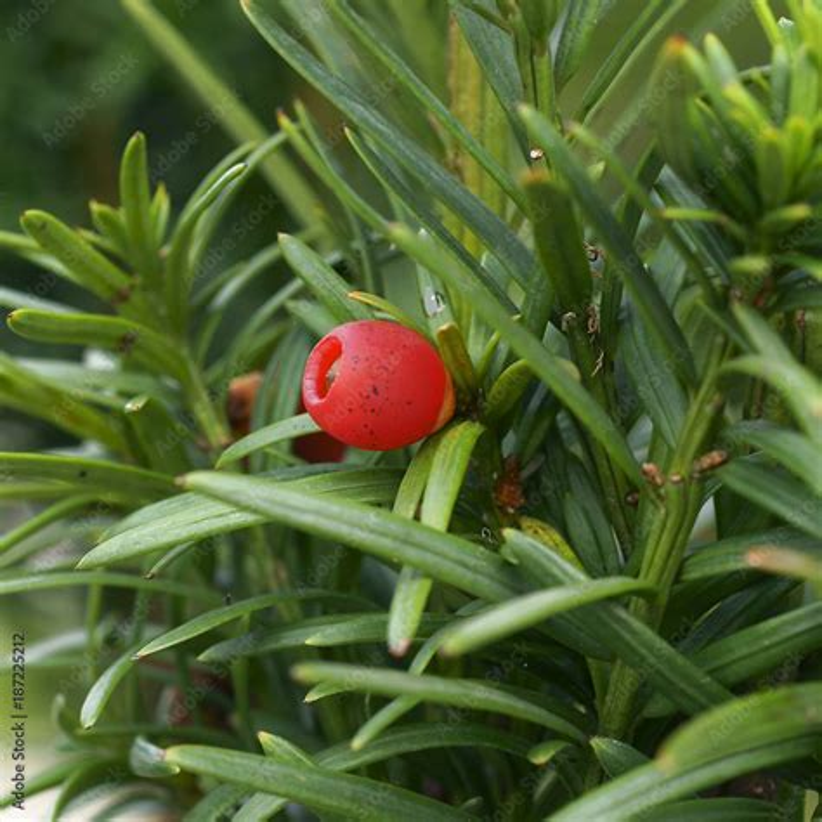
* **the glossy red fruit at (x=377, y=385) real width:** 1.0 cm.
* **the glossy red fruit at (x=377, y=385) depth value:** 14.3 cm.
